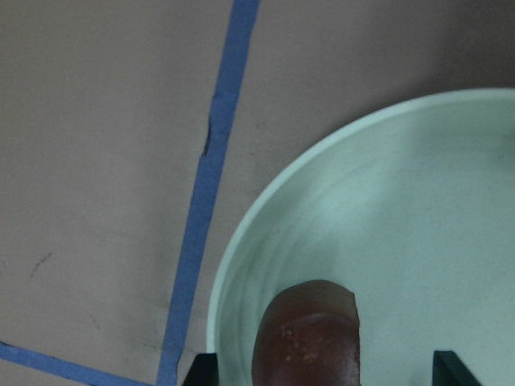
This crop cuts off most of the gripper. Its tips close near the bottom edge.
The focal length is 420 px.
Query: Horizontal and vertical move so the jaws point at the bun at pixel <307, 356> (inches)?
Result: 0.3 inches left, 0.4 inches up.
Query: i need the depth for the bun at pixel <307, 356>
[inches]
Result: 5.7 inches.
